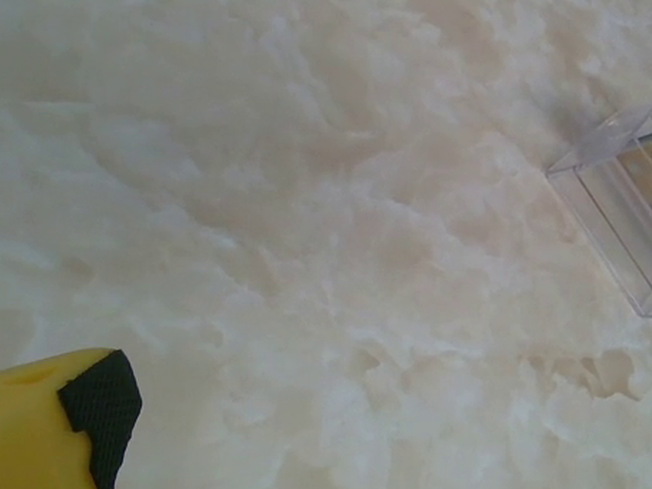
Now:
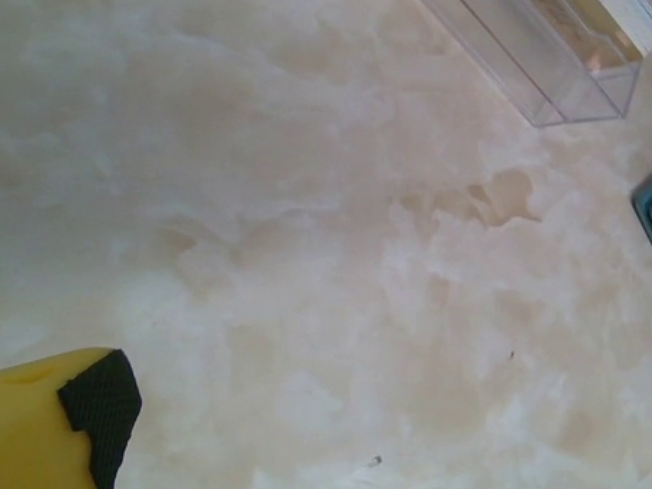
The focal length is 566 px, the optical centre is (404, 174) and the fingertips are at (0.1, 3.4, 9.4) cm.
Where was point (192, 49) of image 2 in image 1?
[398, 213]
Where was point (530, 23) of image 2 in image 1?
[649, 231]
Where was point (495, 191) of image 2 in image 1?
[602, 366]
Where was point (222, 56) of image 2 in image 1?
[417, 222]
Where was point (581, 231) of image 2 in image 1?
out of view
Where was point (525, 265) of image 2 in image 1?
[623, 439]
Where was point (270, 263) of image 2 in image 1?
[428, 391]
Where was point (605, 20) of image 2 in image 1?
out of view
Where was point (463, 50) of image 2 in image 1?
[588, 242]
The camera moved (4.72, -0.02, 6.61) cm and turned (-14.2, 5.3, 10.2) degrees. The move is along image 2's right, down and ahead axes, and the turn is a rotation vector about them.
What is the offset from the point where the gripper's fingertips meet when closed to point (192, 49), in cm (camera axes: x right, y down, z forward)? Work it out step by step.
Same point in image 1: (398, 213)
Lens distortion: small
Without the rotation = (398, 213) rotated by (14.2, -5.3, -10.2) degrees = (339, 77)
Parallax in x = 339 - 192 = 147 px
Pixels from centre = 339 - 404 = -65 px
Depth = (focal length * move right - pixels from centre * move ahead) / parallax = (566 * 4.72 - (-65) * 6.61) / 147 = (2671.52 - (-429.65)) / 147 = 3101.17 / 147 = 21.1 cm
Right of the camera = (x - centre x) * depth / focal length = (192 - 404) * 21.1 / 566 = -7.9 cm
Down from the camera = (y - centre y) * depth / focal length = (49 - 174) * 21.1 / 566 = -4.7 cm
Offset = (right, down, depth) - fingertips = (-7.9, -4.7, 21.1) - (0.1, 3.4, 9.4) = (-8.0, -8.1, 11.7) cm
If I closed now, would that point be between the fingertips? no
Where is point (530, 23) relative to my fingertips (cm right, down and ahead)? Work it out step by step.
Same point in image 1: (649, 231)
Lens distortion: small
Without the rotation = (649, 231) rotated by (14.2, -5.3, -10.2) degrees = (586, 52)
Parallax in x = 586 - 530 = 56 px
Pixels from centre = 586 - 404 = 182 px
Depth = (focal length * move right - pixels from centre * move ahead) / parallax = (566 * 4.72 - 182 * 6.61) / 56 = (2671.52 - 1203.02) / 56 = 1468.5 / 56 = 26.2 cm
Right of the camera = (x - centre x) * depth / focal length = (530 - 404) * 26.2 / 566 = 5.8 cm
Down from the camera = (y - centre y) * depth / focal length = (23 - 174) * 26.2 / 566 = -7.0 cm
Offset = (right, down, depth) - fingertips = (5.8, -7.0, 26.2) - (0.1, 3.4, 9.4) = (5.7, -10.4, 16.8) cm
If I closed now, would that point be between the fingertips? no
